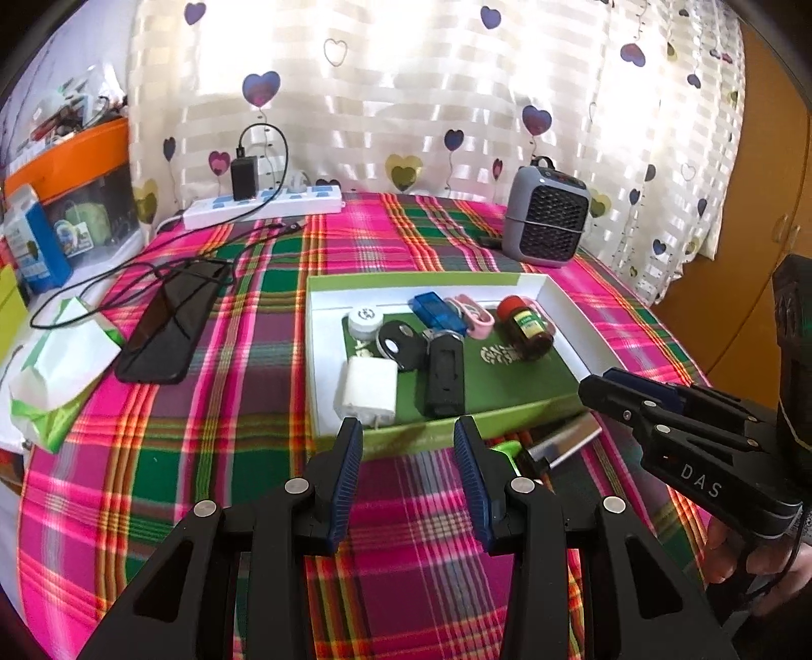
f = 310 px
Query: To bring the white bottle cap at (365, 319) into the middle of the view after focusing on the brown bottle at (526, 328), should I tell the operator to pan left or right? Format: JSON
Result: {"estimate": "left"}
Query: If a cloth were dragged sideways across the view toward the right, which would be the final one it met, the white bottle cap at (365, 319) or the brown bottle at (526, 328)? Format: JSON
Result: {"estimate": "the brown bottle"}
